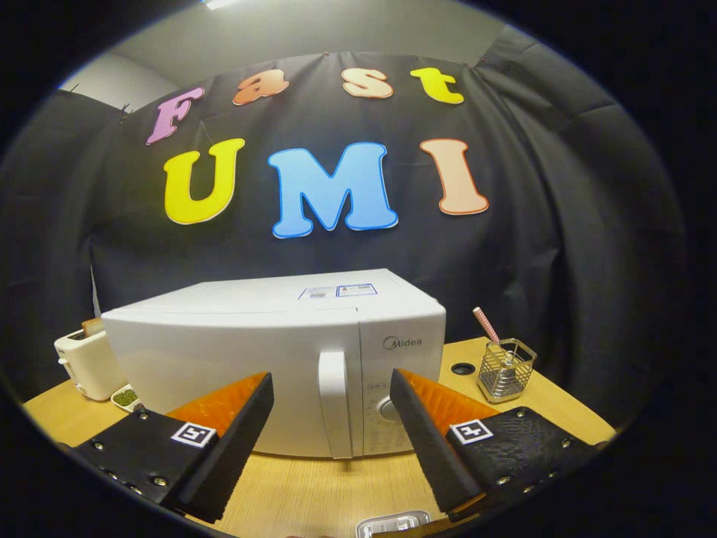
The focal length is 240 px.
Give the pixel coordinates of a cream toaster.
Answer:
(86, 365)

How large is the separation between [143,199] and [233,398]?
3.026 feet

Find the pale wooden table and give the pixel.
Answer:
[311,486]

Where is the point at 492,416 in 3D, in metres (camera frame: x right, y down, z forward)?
(0.060, 0.070, 0.074)

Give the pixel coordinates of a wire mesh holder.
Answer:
(506, 371)

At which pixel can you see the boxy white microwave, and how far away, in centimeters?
(267, 352), 18.1 centimeters

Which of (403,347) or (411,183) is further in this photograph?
(411,183)

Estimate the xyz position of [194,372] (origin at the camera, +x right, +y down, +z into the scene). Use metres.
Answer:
(-0.158, 0.116, 0.179)

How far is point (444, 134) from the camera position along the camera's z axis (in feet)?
2.096

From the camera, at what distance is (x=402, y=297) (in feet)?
0.760

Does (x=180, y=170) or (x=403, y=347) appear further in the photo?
(x=180, y=170)

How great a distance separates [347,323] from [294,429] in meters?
0.157

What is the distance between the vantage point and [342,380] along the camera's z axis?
0.551 feet

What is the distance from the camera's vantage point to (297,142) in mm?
620

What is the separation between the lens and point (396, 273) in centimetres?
64.5

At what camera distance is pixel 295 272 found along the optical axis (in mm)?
635

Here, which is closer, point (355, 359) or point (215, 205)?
point (355, 359)

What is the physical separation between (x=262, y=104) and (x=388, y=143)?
0.468 metres

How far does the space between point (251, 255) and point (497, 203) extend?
745mm

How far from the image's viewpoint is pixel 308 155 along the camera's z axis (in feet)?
2.042

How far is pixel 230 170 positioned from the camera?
0.612 meters
